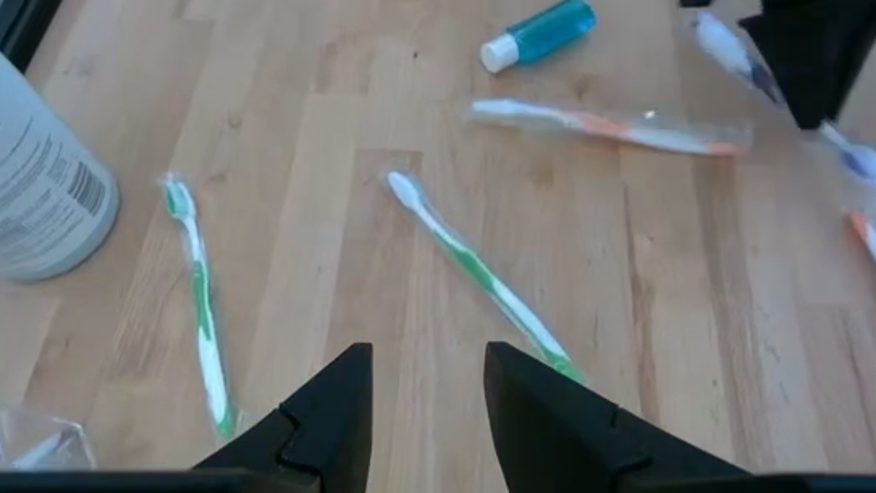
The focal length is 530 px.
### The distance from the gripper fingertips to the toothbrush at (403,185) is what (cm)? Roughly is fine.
26 centimeters.

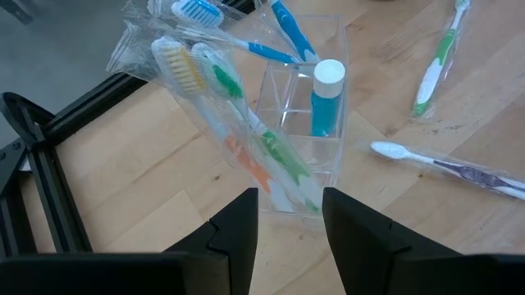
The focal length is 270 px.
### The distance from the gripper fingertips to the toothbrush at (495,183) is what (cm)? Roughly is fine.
22 centimeters.

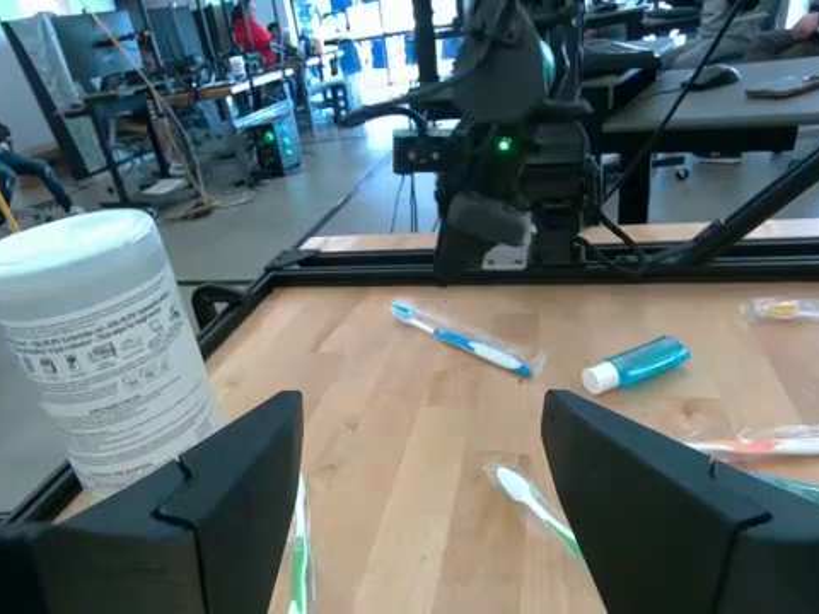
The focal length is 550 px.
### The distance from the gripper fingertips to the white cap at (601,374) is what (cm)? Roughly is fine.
38 centimeters.

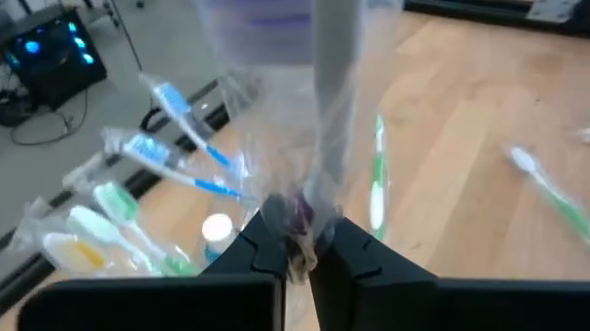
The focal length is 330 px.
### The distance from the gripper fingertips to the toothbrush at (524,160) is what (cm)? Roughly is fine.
36 centimeters.

